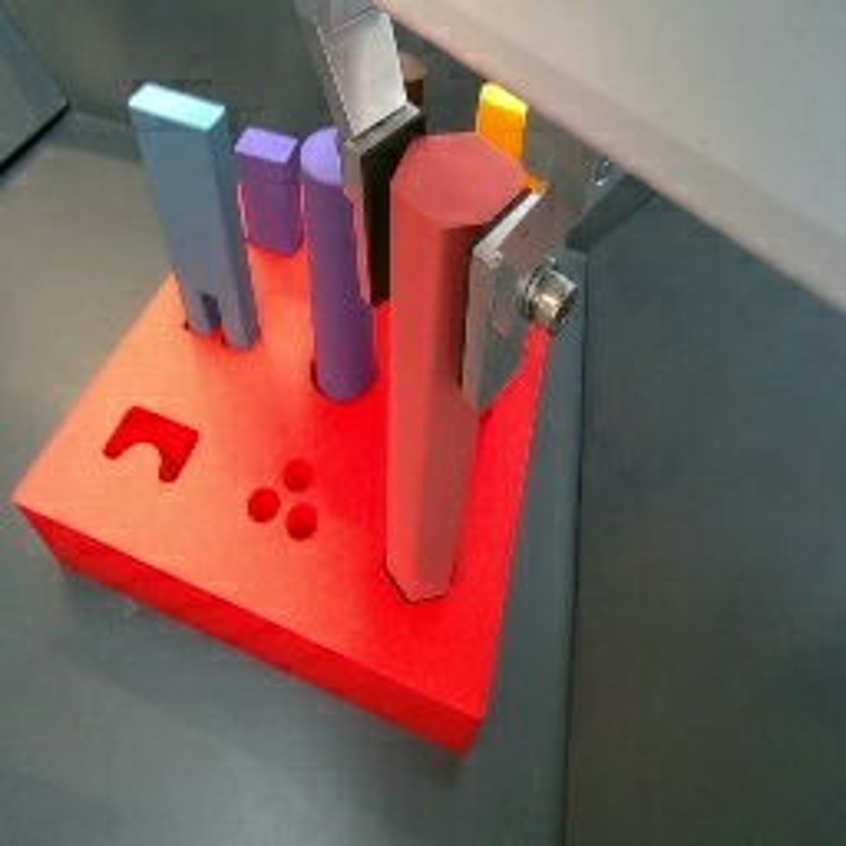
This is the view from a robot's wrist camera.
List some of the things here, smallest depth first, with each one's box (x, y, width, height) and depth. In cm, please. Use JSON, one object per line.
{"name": "blue rectangular peg", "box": [129, 83, 129, 267], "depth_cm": 22.2}
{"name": "purple cylinder", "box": [301, 129, 72, 271], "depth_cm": 24.8}
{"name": "yellow block", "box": [476, 83, 66, 109], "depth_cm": 24.9}
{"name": "red block with holes", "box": [13, 251, 532, 499], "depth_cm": 25.1}
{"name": "purple rectangular block", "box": [235, 129, 69, 125], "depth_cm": 29.9}

